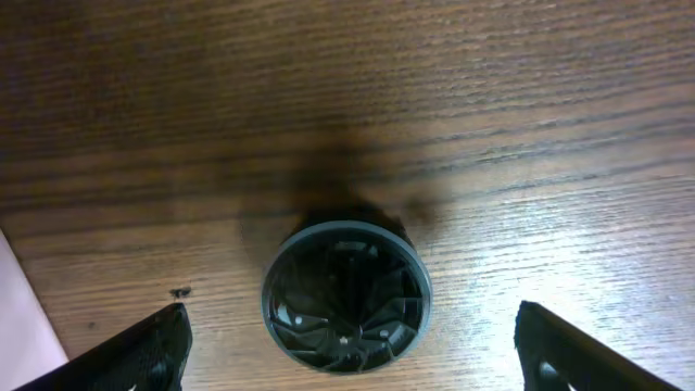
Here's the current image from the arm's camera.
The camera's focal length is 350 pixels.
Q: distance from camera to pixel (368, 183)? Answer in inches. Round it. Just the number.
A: 5
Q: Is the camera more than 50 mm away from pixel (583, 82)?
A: Yes
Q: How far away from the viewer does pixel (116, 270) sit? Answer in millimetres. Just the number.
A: 130
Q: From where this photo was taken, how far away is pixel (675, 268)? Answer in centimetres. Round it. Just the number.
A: 12
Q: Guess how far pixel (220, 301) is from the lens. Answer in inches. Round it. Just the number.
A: 5
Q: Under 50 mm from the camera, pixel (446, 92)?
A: No
